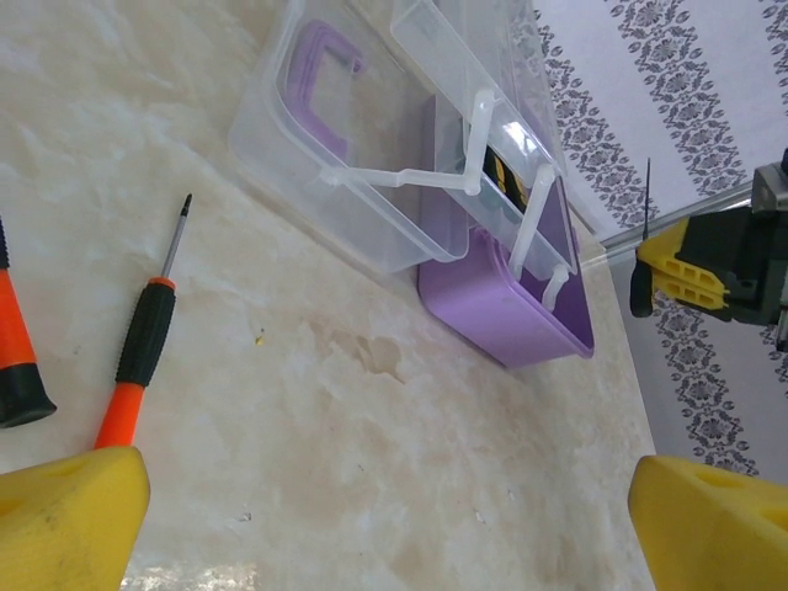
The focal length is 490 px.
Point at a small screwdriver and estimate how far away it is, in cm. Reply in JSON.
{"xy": [145, 335], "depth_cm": 18.1}
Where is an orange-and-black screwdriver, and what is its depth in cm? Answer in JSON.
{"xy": [26, 403], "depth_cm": 14.5}
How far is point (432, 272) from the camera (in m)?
0.346
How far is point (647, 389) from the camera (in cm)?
78.7
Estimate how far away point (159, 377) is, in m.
0.191
